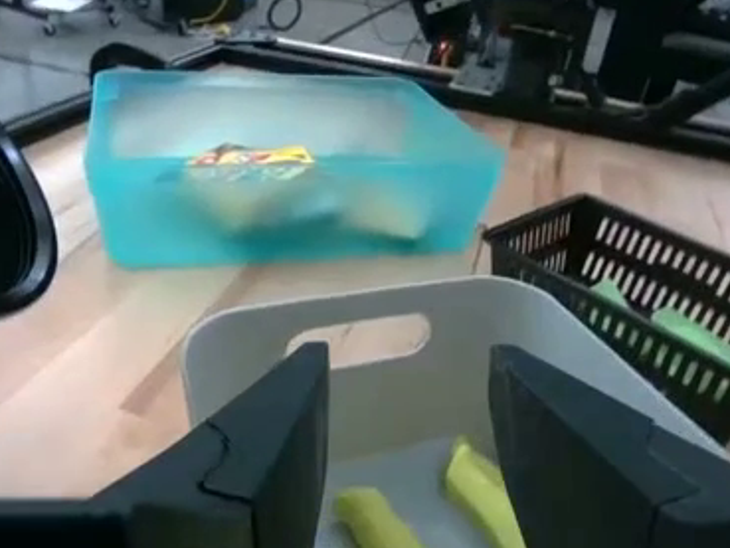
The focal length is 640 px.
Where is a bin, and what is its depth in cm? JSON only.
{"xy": [580, 242], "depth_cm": 46.0}
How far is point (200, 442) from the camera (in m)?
0.070
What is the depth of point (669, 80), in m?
0.954
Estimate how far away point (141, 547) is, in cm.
3.6
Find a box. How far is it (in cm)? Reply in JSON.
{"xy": [388, 194], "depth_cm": 43.6}
